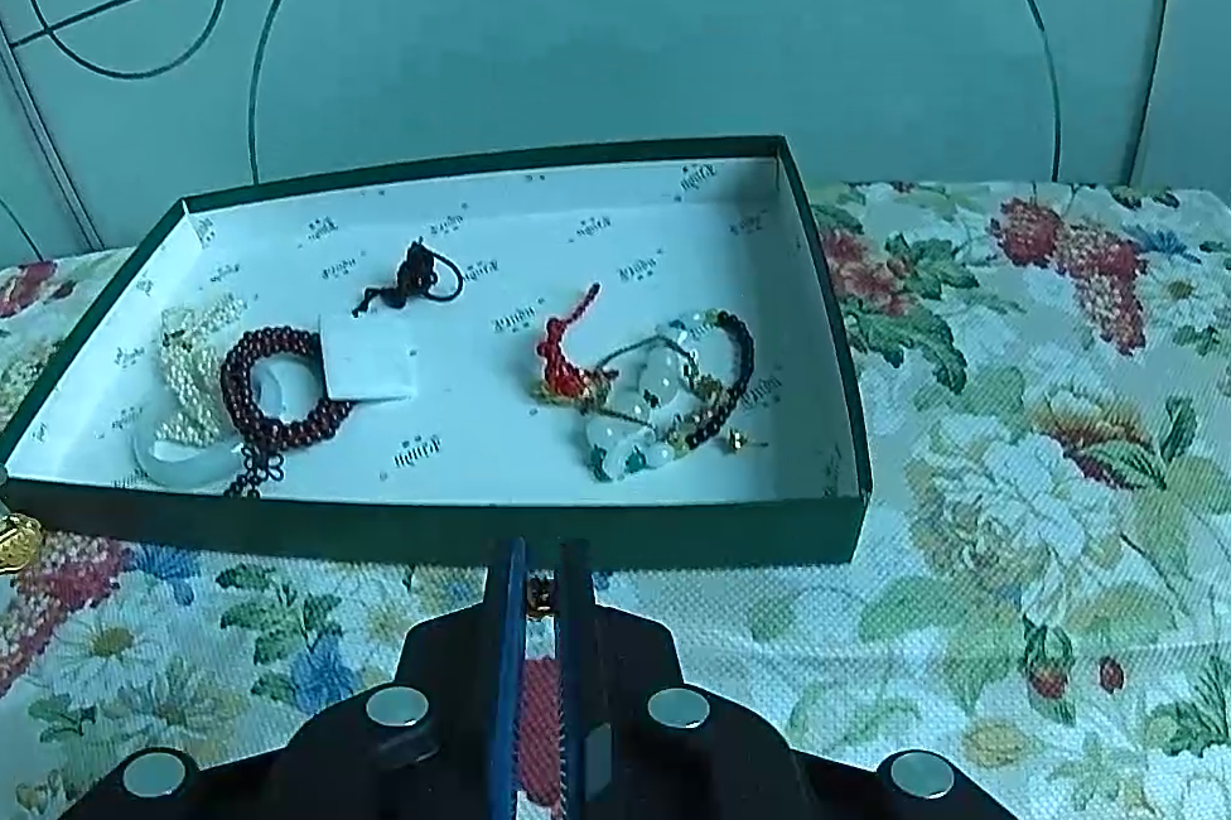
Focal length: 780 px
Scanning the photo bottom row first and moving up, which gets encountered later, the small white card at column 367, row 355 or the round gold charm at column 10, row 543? The small white card.
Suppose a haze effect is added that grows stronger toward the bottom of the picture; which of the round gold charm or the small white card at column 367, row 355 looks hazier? The round gold charm.
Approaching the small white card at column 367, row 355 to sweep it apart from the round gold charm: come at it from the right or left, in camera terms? Left.
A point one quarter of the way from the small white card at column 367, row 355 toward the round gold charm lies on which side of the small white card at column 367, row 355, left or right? Left.
